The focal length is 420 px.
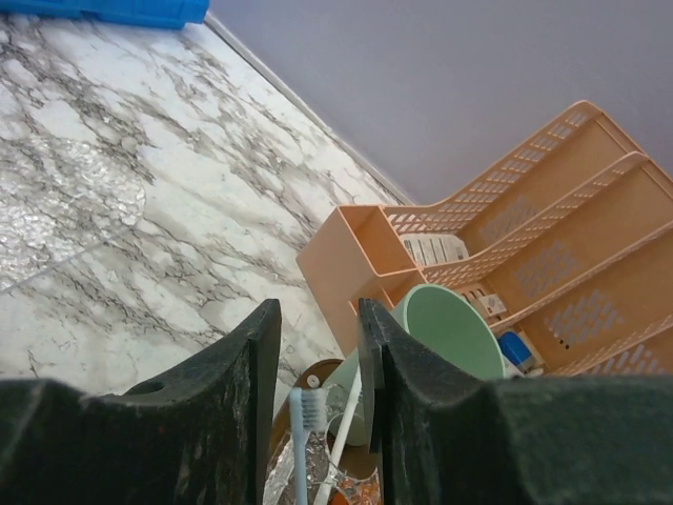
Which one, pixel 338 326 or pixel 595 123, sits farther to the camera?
pixel 595 123

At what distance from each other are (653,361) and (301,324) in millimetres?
422

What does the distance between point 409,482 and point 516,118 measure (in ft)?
1.994

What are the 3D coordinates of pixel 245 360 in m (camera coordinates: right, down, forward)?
(-0.020, 0.023, 0.090)

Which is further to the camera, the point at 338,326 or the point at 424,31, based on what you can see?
the point at 424,31

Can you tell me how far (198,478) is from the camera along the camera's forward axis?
6.2 centimetres

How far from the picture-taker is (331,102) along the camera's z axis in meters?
0.680

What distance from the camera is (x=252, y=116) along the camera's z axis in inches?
22.74

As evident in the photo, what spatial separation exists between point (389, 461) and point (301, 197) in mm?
472

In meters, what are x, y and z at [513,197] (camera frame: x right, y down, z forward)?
(0.248, -0.081, 0.585)

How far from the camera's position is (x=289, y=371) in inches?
14.42

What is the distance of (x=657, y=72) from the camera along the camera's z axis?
49.1 centimetres

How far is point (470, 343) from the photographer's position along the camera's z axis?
299 millimetres

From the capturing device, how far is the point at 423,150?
0.654m

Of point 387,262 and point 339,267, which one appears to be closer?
point 339,267

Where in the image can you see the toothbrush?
(303, 421)

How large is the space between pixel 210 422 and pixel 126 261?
323 mm

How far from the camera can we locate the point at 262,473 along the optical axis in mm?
104
